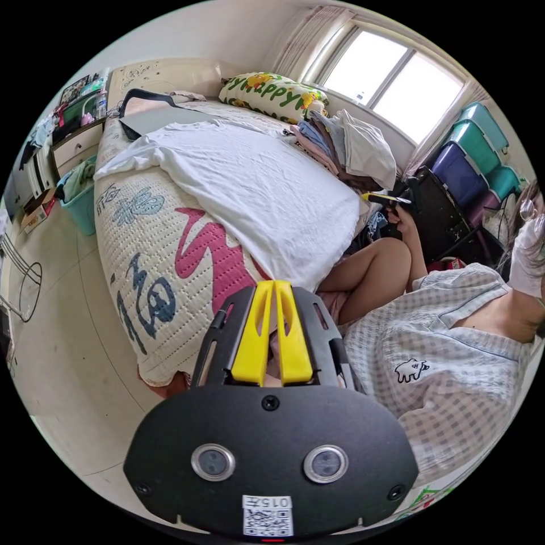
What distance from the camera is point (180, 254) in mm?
169

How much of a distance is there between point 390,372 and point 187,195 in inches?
21.86

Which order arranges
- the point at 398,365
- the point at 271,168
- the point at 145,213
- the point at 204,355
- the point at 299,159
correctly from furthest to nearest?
the point at 299,159 > the point at 271,168 > the point at 398,365 > the point at 145,213 > the point at 204,355

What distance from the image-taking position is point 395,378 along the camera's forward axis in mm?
255

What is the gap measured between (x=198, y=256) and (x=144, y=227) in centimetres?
10.5

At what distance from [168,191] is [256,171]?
194 millimetres

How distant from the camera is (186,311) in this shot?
153mm

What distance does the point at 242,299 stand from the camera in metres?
0.100

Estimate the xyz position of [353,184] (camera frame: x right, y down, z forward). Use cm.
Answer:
(33.4, -40.3, 56.8)

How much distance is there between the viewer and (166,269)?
0.159 m

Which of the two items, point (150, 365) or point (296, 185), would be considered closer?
point (150, 365)

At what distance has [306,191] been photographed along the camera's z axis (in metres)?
0.341

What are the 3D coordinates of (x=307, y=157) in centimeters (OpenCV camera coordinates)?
(12.4, -46.4, 50.2)

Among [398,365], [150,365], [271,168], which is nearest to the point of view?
[150,365]

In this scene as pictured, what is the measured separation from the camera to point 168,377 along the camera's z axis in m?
0.164

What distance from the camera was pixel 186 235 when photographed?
184 millimetres

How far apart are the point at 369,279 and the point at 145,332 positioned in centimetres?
59.9

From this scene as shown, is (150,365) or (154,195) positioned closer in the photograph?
(150,365)

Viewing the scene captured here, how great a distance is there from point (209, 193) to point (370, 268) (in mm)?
526

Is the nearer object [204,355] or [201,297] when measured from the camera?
[204,355]

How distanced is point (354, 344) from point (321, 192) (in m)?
0.438

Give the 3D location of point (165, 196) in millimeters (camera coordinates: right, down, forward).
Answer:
(-185, -138, 209)

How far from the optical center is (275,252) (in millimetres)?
218
